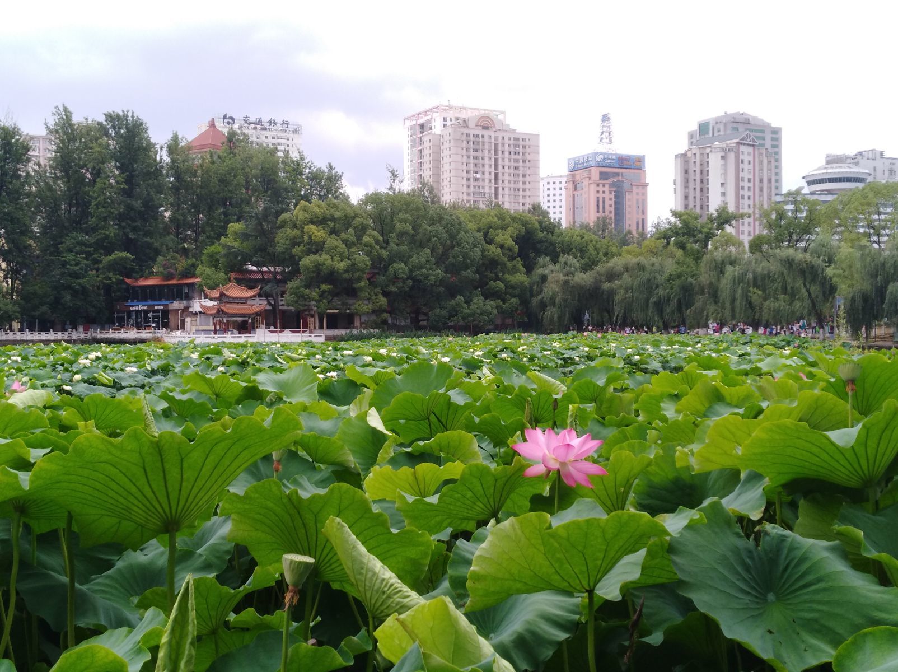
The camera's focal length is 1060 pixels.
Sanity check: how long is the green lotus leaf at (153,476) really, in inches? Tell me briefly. The span of the green lotus leaf at (153,476) along its longest direction is 21.3 in.
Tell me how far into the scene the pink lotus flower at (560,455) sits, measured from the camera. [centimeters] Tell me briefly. The pink lotus flower at (560,455) has a depth from the camera of 224.5 cm.
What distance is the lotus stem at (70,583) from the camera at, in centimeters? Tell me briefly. In camera coordinates, the lotus stem at (70,583) has a depth of 224.9 cm.
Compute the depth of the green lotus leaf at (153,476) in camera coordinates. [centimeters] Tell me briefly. The green lotus leaf at (153,476) sits 223.2 cm from the camera.
